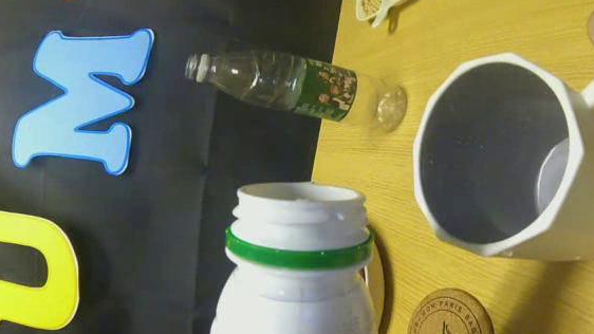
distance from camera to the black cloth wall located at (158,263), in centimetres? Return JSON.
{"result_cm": 59.8}

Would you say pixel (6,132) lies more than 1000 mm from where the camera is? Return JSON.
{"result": false}

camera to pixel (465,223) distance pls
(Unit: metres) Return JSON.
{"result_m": 0.118}

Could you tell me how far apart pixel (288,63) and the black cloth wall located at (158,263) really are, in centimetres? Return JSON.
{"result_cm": 50.3}

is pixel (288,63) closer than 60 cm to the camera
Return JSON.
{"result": true}

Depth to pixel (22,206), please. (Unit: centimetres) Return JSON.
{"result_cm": 54.6}

